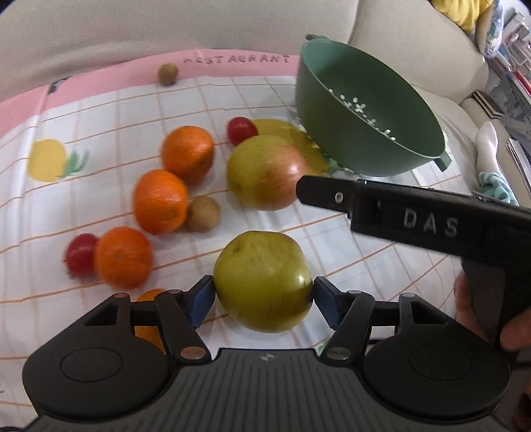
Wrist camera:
Tell me how far it is between the green apple at <262, 278> and the brown fruit at <203, 210>. I'd say 3.1 inches.
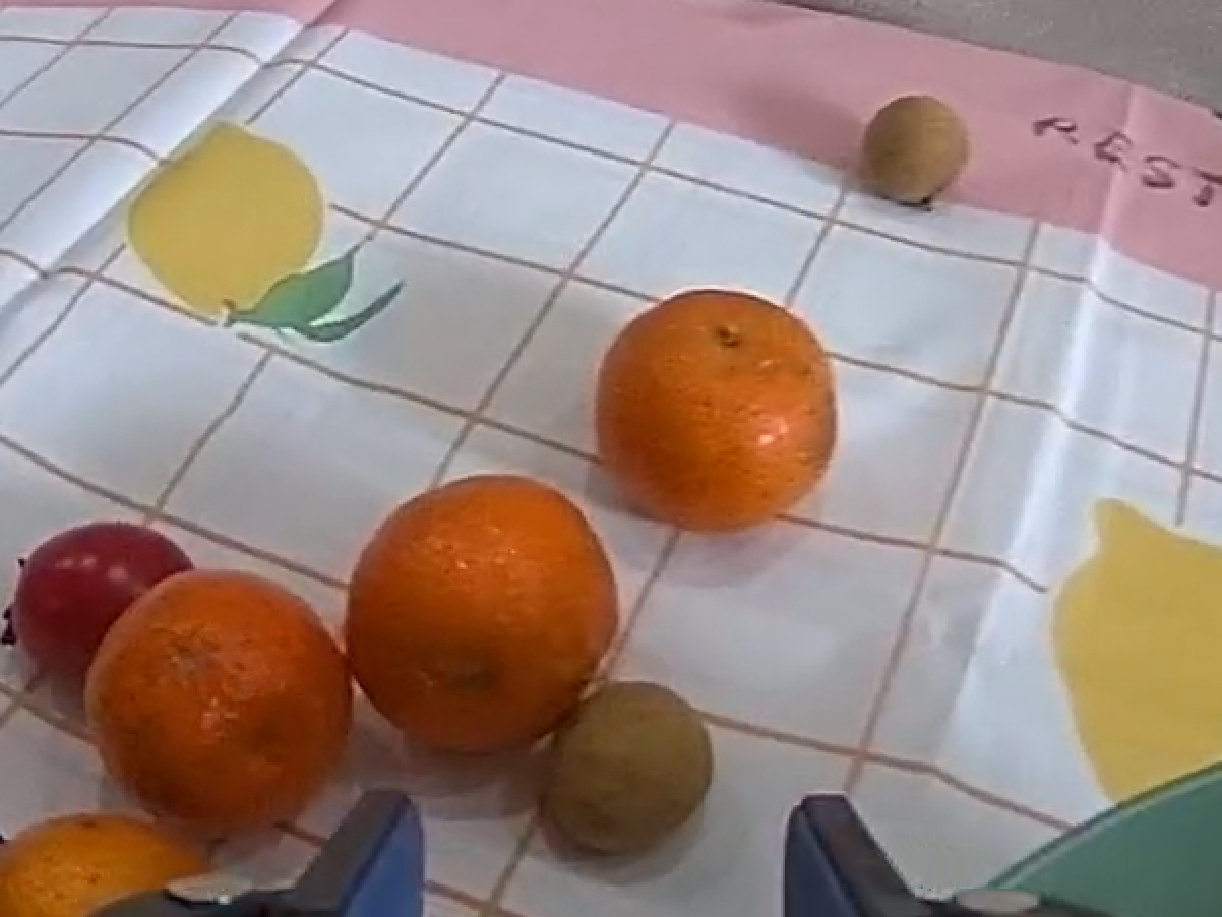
Tell me how far it is between the orange at <489, 590> and the small brown fruit at <625, 773>. I'd say 1.4 inches.
